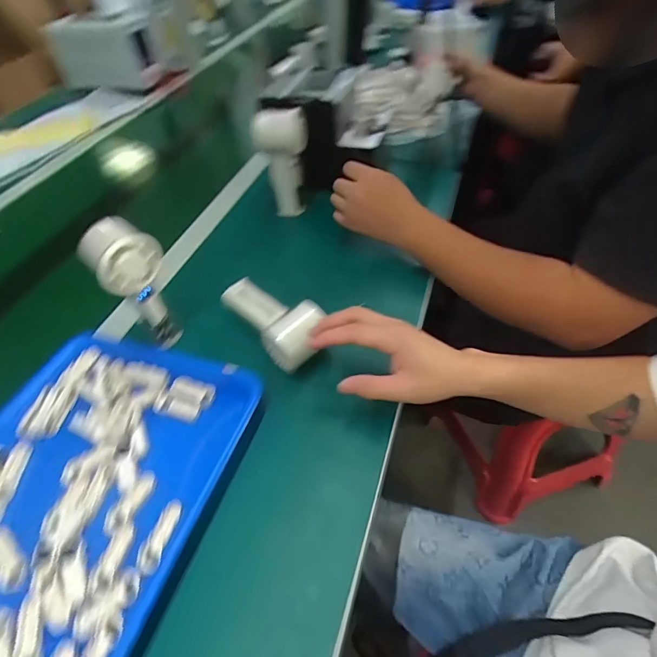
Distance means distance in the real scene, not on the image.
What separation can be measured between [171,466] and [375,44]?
3.826 ft

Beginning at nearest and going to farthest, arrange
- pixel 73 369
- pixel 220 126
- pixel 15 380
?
1. pixel 73 369
2. pixel 15 380
3. pixel 220 126

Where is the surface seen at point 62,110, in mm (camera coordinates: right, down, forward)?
(-687, -562, 1091)

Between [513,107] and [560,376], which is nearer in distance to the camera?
[560,376]

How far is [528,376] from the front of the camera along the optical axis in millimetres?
391

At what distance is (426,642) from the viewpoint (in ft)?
1.542

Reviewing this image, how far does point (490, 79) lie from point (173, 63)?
953mm

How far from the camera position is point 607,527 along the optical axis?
1.056 metres

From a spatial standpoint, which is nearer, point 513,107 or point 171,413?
point 171,413

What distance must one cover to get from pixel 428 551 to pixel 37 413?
444mm

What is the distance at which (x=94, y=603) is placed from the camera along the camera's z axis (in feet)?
1.066

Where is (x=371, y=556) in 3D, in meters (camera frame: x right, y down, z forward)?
(0.049, 0.261, 0.485)

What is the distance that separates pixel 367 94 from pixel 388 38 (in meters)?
0.278

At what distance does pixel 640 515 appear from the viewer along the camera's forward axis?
3.378 feet

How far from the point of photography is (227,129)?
1.377 metres

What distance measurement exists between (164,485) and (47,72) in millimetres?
2073

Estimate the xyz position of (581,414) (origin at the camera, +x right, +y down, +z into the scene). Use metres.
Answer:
(0.235, 0.080, 0.393)

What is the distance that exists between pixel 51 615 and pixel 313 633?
0.198 meters

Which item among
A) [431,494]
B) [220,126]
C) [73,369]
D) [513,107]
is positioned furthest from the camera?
[220,126]

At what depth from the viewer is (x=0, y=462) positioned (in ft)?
1.335

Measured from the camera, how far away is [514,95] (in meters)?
0.767

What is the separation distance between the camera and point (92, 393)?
0.447 metres
